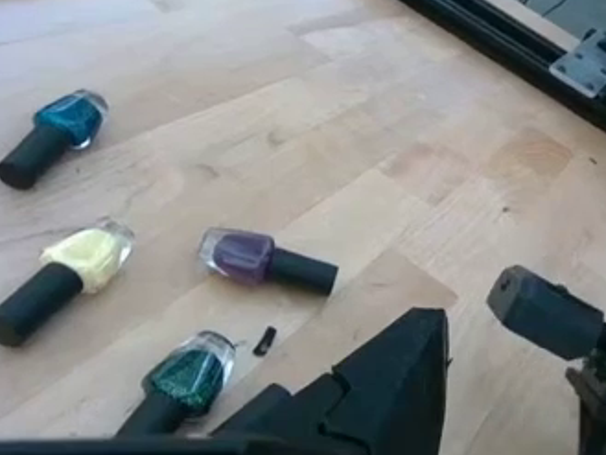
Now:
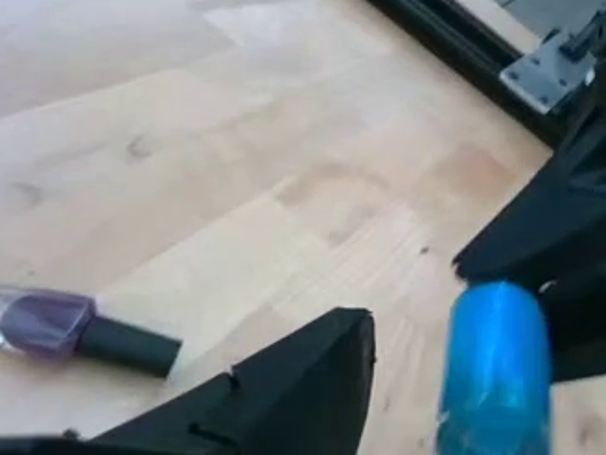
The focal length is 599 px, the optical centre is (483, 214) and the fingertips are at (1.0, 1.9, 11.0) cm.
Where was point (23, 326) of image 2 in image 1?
[231, 252]
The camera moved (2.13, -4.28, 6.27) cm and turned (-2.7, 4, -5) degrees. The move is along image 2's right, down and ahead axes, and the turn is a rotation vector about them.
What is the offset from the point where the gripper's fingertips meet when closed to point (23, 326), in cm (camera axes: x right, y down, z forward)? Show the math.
Same point in image 1: (231, 252)
Lens distortion: small
With the camera's turn undone = (231, 252) rotated by (2.7, -4, 5) degrees = (179, 200)
Shift in x = 179 - 23 = 156 px
Pixels from centre = 179 - 483 = -304 px
Depth = (focal length · move right - pixels from centre · move ahead) / shift = (599 · 2.13 - (-304) · 6.27) / 156 = (1275.87 - (-1906.08)) / 156 = 3181.95 / 156 = 20.4 cm
Right of the camera ≈ -15.9 cm
Down from the camera ≈ 3.9 cm
Offset = (right, down, depth) - fingertips = (-15.9, 3.9, 20.4) - (1.0, 1.9, 11.0) = (-16.9, 2.0, 9.4) cm
Would closing now pinch that exact spot? no
